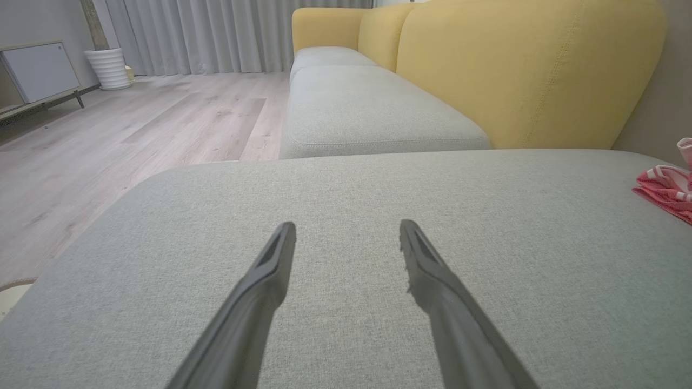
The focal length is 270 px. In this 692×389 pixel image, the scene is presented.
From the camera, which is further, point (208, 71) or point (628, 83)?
point (208, 71)

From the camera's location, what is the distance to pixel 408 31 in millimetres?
1327

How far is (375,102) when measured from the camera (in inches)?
31.38

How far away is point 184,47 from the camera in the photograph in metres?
3.169

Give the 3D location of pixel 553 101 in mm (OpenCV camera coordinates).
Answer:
(485, -243, 600)

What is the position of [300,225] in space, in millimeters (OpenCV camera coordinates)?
(-53, 23, 309)

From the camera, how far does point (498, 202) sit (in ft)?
1.122

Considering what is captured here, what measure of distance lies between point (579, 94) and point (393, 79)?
0.744 m

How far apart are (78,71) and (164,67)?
3.358 feet

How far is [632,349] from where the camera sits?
7.86 inches

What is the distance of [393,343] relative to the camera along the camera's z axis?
20.5cm

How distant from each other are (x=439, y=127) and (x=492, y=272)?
0.523 meters

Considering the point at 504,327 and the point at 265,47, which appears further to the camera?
the point at 265,47

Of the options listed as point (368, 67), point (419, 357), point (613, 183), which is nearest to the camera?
point (419, 357)

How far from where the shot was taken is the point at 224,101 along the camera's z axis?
2210mm

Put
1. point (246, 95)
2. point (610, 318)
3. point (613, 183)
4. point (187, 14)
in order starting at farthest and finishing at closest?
point (187, 14) → point (246, 95) → point (613, 183) → point (610, 318)

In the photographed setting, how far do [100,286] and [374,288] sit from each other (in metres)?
0.266

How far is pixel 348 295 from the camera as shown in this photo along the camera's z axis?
0.236 m

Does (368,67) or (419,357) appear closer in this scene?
(419,357)

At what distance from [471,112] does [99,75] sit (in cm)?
348.6

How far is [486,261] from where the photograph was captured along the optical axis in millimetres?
265

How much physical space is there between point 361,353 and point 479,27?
3.202ft

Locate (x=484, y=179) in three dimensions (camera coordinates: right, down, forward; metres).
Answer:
(0.207, -0.040, 0.394)
